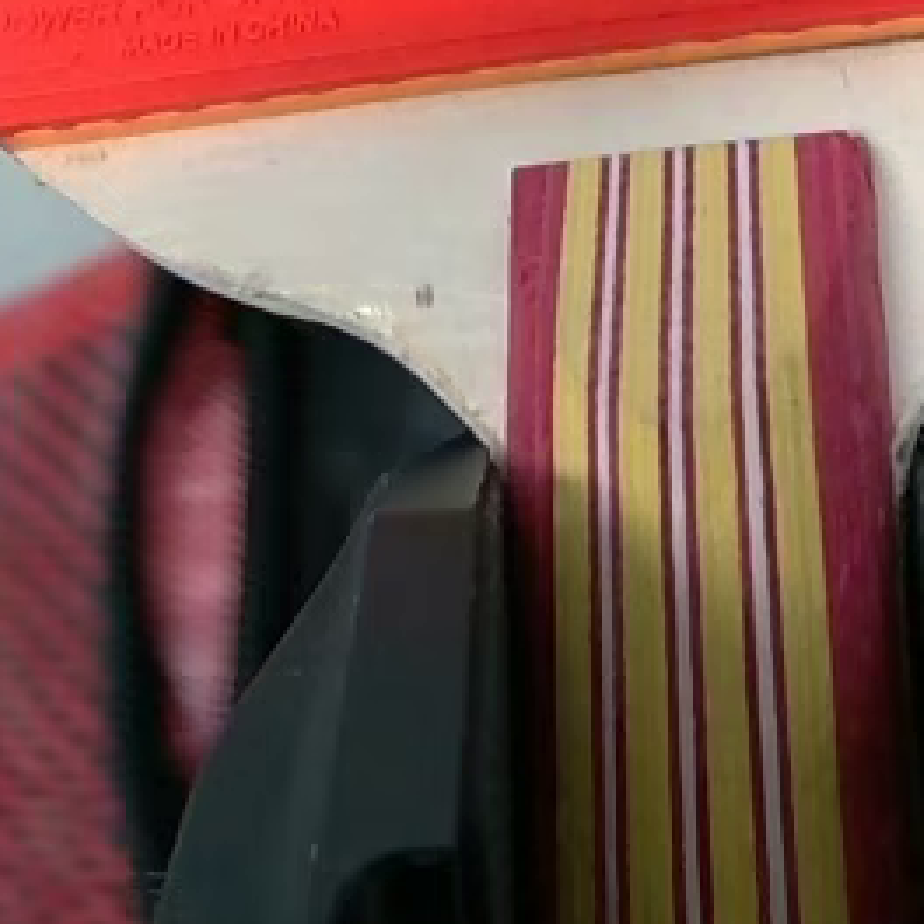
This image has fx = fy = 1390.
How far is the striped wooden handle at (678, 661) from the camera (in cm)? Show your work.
Physical size ≈ 2.1 cm
Opposite edges: (527, 671), (897, 648)
Apparent size = √((897 - 527)² + (671 - 648)²) = 371 px
Distance = focal length · physical size / apparent size = 1390 · 2.1 / 371 = 7.9 cm
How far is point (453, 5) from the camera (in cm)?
11.0
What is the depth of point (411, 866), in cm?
6.1
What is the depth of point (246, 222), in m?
0.11
